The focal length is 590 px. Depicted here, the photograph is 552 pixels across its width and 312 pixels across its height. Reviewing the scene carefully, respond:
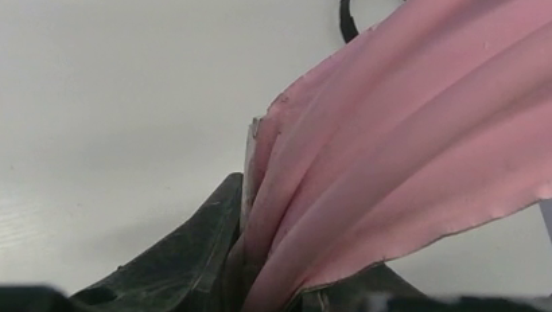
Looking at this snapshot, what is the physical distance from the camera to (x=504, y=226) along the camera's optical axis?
0.863 meters

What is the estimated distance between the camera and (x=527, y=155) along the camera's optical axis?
0.078m

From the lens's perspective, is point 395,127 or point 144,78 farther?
point 144,78

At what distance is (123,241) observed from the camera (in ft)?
1.922

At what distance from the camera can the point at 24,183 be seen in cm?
55.4

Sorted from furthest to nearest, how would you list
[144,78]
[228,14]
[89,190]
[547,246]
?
[547,246], [228,14], [144,78], [89,190]

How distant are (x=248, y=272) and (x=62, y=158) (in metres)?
0.515

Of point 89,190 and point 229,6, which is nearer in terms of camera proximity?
point 89,190

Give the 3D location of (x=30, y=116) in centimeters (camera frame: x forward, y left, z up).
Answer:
(57.0, 23.7, 3.9)

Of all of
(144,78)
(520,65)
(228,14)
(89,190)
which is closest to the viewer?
(520,65)

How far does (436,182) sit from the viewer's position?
0.270 ft

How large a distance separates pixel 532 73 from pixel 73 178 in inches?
21.70

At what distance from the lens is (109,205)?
0.588 m

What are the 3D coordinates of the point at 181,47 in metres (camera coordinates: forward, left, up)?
(0.667, 0.108, 0.125)

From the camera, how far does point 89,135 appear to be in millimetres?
593

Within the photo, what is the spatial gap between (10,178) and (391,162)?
0.536 m

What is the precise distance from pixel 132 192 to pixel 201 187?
75 millimetres

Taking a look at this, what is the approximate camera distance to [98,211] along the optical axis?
1.908ft

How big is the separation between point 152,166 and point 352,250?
0.550m

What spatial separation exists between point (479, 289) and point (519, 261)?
9.8 cm

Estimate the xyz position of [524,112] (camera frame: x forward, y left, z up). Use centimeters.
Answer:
(7.9, -3.4, 0.6)

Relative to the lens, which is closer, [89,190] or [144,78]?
[89,190]

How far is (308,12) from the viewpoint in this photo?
77.6 centimetres
